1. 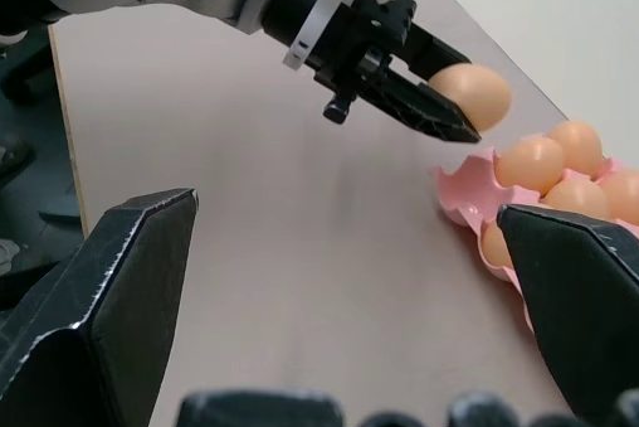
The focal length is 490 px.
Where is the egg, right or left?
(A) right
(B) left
A
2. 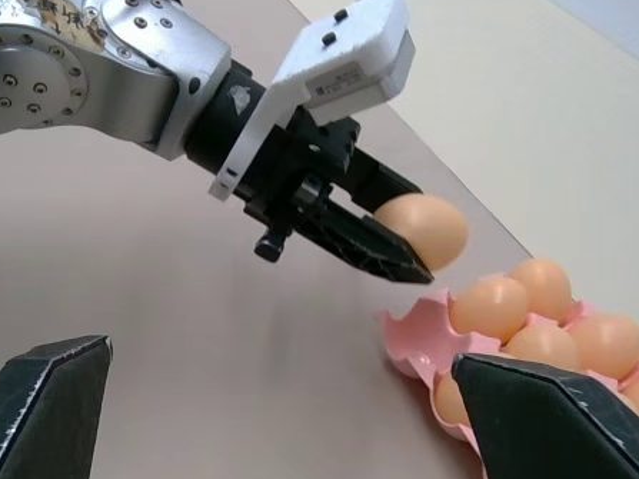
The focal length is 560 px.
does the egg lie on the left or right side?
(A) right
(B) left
A
